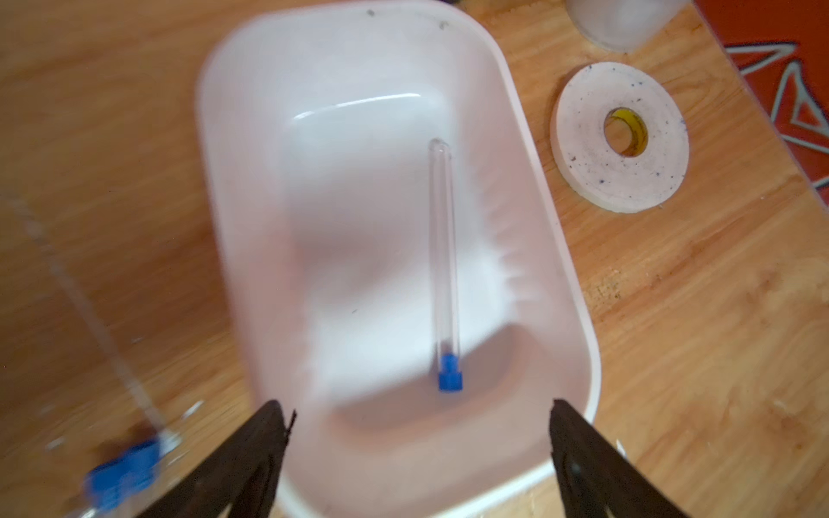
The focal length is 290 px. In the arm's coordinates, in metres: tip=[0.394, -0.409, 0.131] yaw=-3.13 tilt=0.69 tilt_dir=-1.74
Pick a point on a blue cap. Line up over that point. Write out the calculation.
Blue cap: pixel (450, 378)
Where the gripper would land: (397, 365)
Offset right in the image ≈ 0.034 m
Offset up in the image ≈ -0.007 m
Image right, in the arm's axes = (cos(yaw), sin(yaw)) = (cos(-3.13), sin(-3.13)) = (-1.000, -0.012)
Image up, in the arm's axes = (-sin(yaw), cos(yaw)) = (0.012, -1.000)
Move = offset right × image right + offset up × image up = 0.034 × (-1.000, -0.012) + (-0.007) × (0.012, -1.000) = (-0.034, 0.007) m
Goal = tip + move = (0.394, -0.409) + (-0.034, 0.007) = (0.360, -0.402) m
Length of the move = √((-0.034)² + 0.007²) = 0.035 m
Lined up to begin with (within 0.02 m)? 0.035 ≥ 0.02, so no
